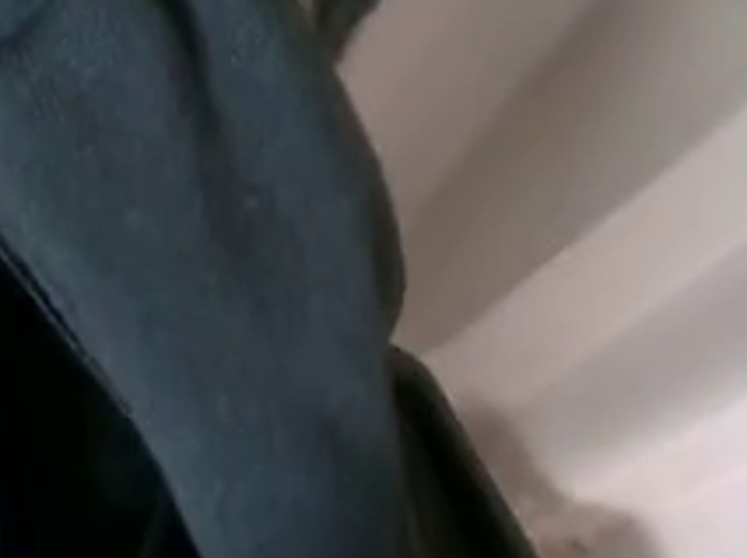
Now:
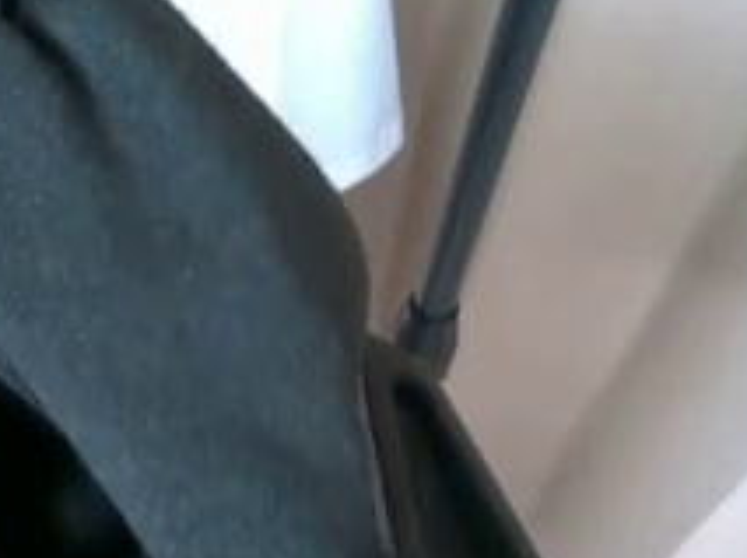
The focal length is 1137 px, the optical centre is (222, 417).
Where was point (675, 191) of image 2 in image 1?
out of view
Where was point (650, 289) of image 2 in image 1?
out of view
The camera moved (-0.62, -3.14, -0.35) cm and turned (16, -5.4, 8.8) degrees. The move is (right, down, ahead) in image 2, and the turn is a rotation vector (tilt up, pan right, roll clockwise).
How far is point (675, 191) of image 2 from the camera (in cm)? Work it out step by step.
Same point in image 1: out of view, so can't triangulate
Depth by eye ~ 66.9 cm
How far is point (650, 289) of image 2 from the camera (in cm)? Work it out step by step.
Same point in image 1: out of view, so can't triangulate
Depth by eye ~ 74.3 cm
